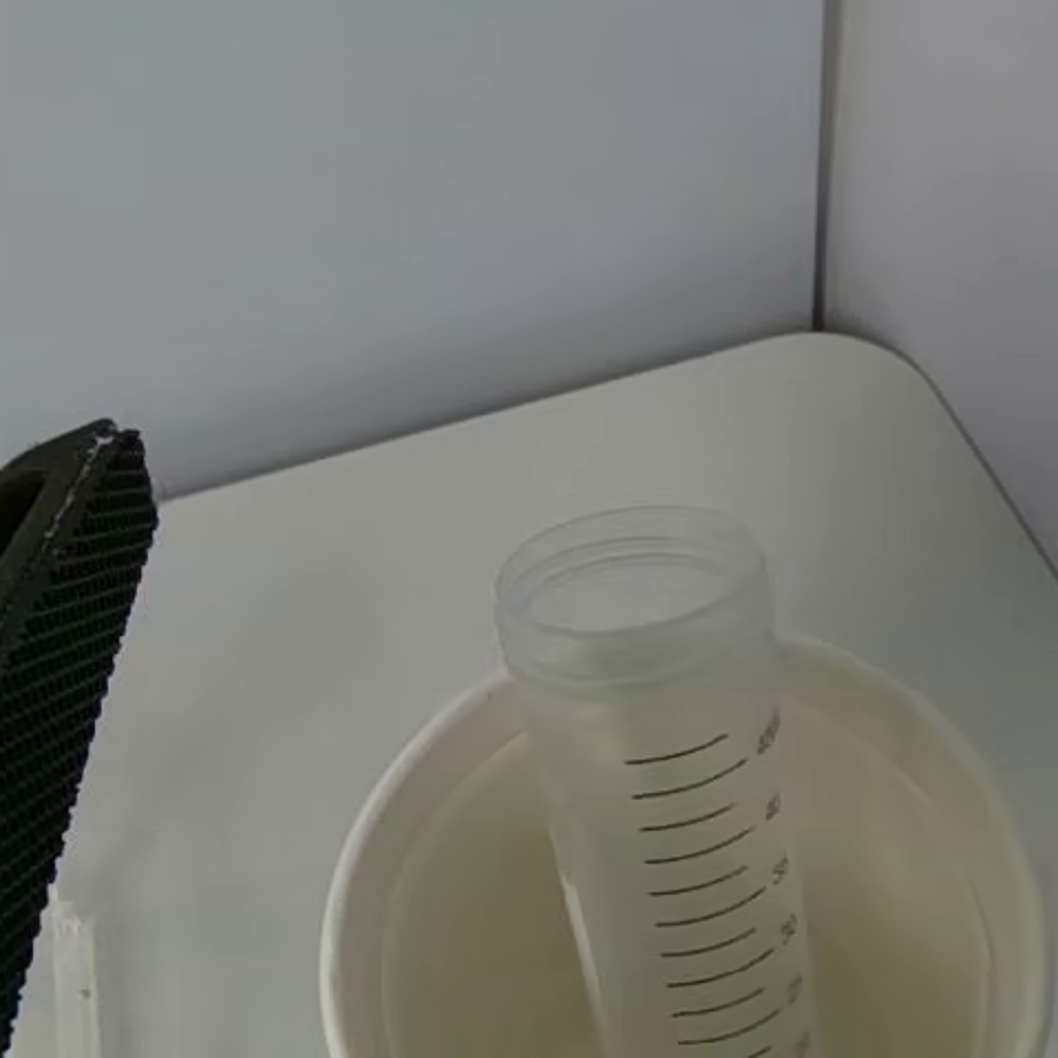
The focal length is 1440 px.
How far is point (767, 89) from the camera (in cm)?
31.0
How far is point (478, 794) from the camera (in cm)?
17.1
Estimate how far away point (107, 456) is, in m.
0.119
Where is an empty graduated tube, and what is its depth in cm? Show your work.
Position in the image: (683, 849)
Edges: (569, 911), (794, 868)
Size in the image = √((794 − 569)² + (911 − 868)²) = 229 px
True size ≈ 2.7 cm
Depth = focal length × true size / size in the image = 1440 × 2.7 / 229 = 17.0 cm
